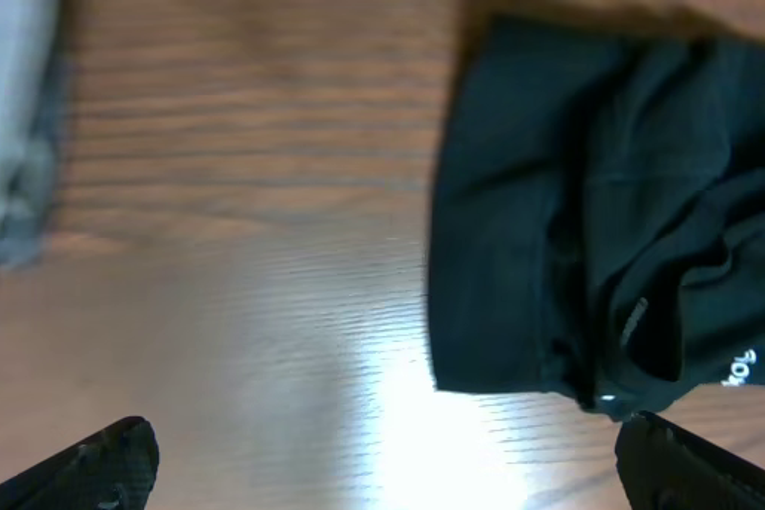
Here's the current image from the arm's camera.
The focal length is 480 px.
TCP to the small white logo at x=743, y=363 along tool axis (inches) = 5.8
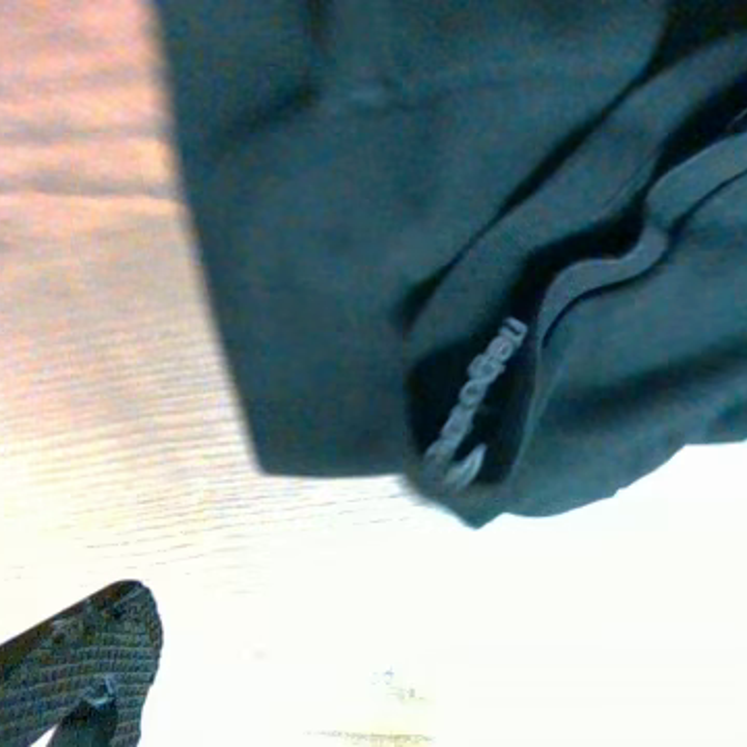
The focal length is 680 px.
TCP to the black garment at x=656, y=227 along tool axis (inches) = 5.4
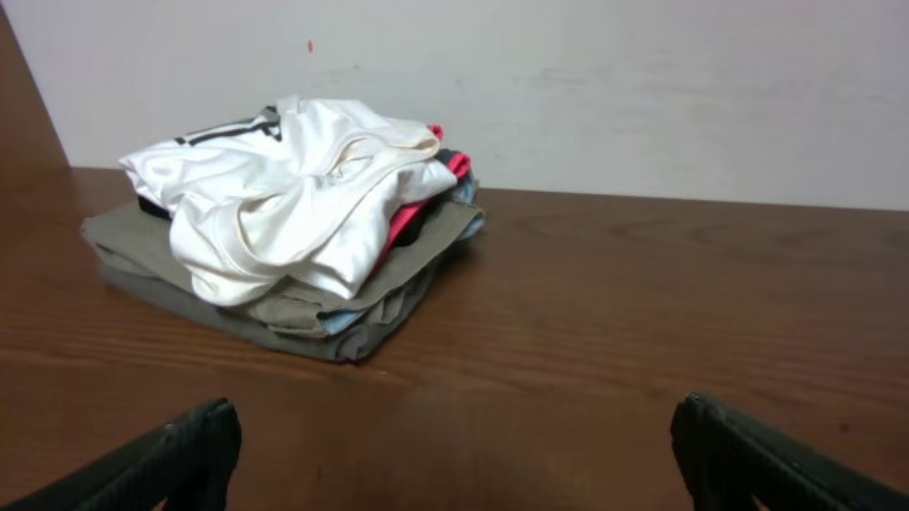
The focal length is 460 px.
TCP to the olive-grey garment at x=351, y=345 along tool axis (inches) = 7.2
